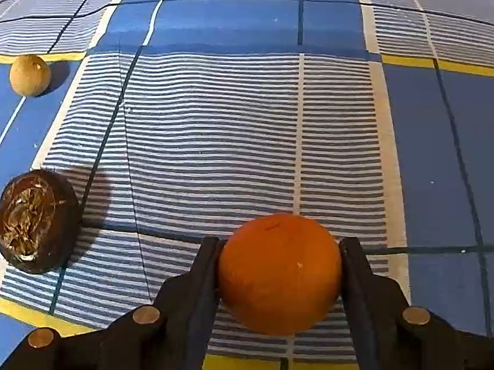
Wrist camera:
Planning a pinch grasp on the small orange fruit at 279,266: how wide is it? 4 cm
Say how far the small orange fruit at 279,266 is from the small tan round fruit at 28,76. 18 cm
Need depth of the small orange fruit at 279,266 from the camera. 10 cm
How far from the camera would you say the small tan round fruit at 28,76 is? 17 cm
